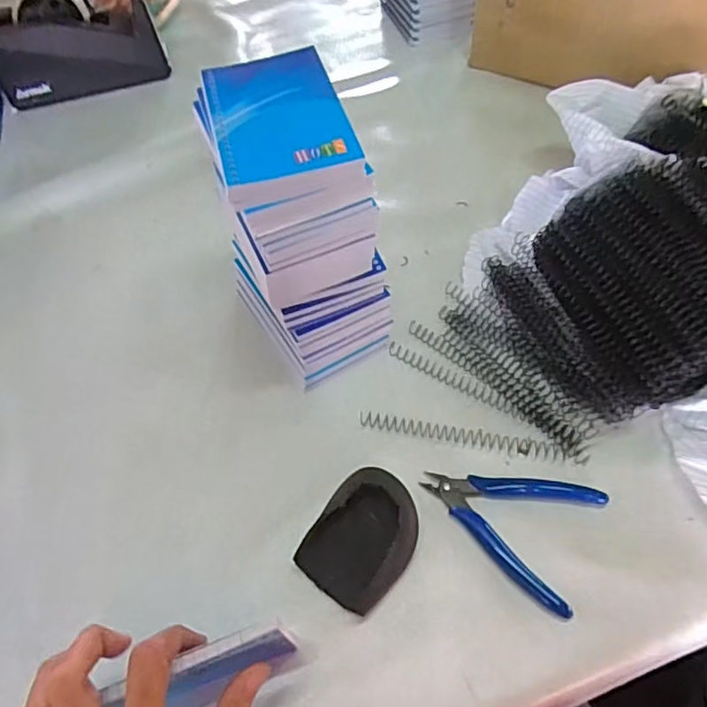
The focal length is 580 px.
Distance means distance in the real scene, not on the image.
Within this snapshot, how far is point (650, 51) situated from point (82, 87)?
62.0cm

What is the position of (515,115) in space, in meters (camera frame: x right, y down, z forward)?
(0.178, -0.261, 0.642)

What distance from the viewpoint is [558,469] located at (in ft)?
1.39

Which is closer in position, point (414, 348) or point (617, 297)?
point (617, 297)

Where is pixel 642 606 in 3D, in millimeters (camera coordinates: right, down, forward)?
(184, 161, 371)

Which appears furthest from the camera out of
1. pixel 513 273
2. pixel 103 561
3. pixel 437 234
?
pixel 437 234

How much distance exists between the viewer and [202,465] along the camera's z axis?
0.45 m

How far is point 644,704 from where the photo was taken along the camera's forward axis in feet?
2.87

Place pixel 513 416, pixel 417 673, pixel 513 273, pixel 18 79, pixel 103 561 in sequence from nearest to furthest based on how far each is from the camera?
pixel 417 673 → pixel 103 561 → pixel 513 416 → pixel 513 273 → pixel 18 79

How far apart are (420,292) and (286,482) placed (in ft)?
0.67

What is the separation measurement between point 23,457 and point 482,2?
63.4 cm

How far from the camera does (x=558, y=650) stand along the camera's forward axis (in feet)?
1.19

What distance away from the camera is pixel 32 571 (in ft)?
1.30

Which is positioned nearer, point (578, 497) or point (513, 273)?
point (578, 497)

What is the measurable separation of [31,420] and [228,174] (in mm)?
283

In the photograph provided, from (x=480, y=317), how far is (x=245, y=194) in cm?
24.1

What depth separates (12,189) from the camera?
2.019 ft

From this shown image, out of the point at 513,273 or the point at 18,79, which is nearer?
the point at 513,273

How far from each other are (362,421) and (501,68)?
1.557ft

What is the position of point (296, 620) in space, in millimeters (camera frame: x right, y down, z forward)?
(-37, 172, 377)

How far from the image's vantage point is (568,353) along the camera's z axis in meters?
0.45

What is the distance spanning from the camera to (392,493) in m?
0.40

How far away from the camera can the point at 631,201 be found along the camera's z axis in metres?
0.46
